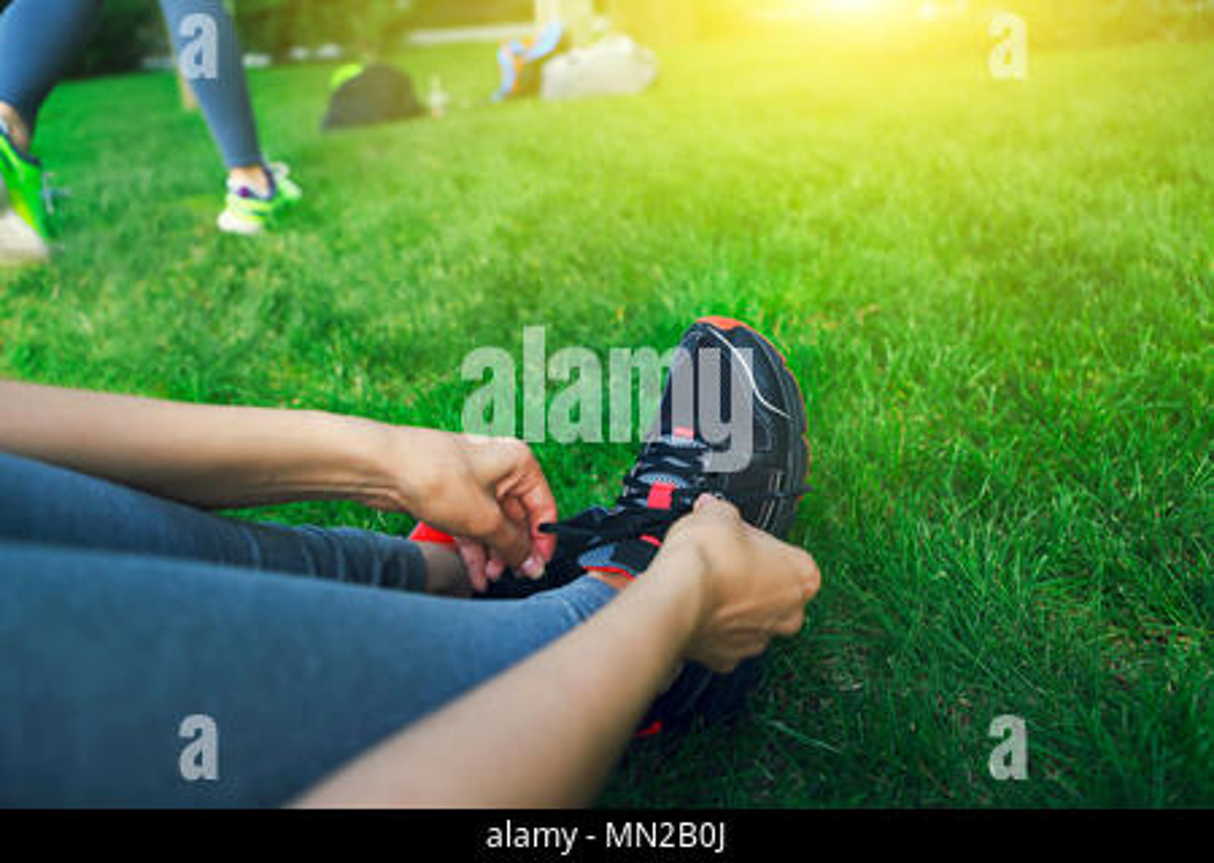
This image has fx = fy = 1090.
what is distance of the dark object on grass at x=373, y=98 to the camera
Round it. Answer in a sentence.
Answer:
Judging by eye, the dark object on grass at x=373, y=98 is 4.5 m from the camera.
what is distance of the green sneaker at x=257, y=206 to the camera
Round it. Answer in a sentence.
Answer:
Judging by eye, the green sneaker at x=257, y=206 is 2.6 m from the camera.
what is distance of the spot at x=346, y=675 to the camera
Round it. Answer in a sentence.
Answer:
Judging by eye, the spot at x=346, y=675 is 0.9 m from the camera.
what is distance of the spot at x=362, y=710 to the camera
Round it. Answer in a sentence.
Answer:
Judging by eye, the spot at x=362, y=710 is 0.9 m from the camera.
what is distance of the spot at x=794, y=705 to the camera
Round it. Answer in a sentence.
Answer:
Judging by eye, the spot at x=794, y=705 is 1.2 m from the camera.
what is distance of the spot at x=1199, y=586 to the camera
Round it. Answer in a sentence.
Answer:
Judging by eye, the spot at x=1199, y=586 is 1.3 m from the camera.
